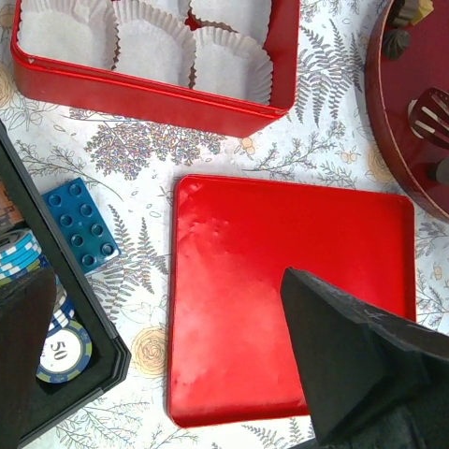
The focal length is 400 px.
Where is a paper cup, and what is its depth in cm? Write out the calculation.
Pixel: (66, 33)
Edges: (20, 22), (117, 36)
Size in the image = sqrt((117 - 20)**2 + (36 - 22)**2) = 98 px
Actual size ~ 7.2 cm
Depth = focal length * actual size / size in the image = 400 * 7.2 / 98 = 29.4 cm
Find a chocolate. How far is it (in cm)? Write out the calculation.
Pixel: (397, 36)
Edges: (395, 29), (395, 59)
Size in the image = 59 - 29 = 30 px
Actual size ~ 2.8 cm
Depth = focal length * actual size / size in the image = 400 * 2.8 / 30 = 37.3 cm
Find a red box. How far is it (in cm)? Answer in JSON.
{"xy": [72, 84], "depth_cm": 27.0}
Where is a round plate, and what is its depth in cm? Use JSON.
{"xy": [446, 61], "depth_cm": 43.3}
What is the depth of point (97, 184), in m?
0.312
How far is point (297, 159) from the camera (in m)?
0.370
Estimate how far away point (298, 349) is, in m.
0.131
